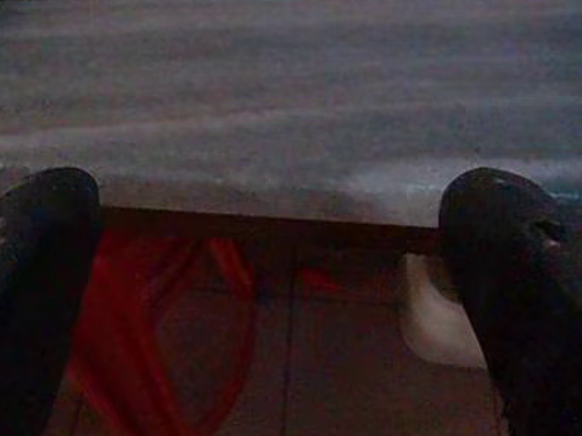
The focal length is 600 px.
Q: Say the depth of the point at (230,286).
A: approximately 91.9 cm
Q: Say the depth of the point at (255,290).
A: approximately 93.5 cm
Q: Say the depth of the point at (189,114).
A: approximately 14.7 cm
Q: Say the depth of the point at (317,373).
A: approximately 87.2 cm
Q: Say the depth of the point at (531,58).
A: approximately 15.9 cm
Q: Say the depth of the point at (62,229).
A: approximately 8.1 cm
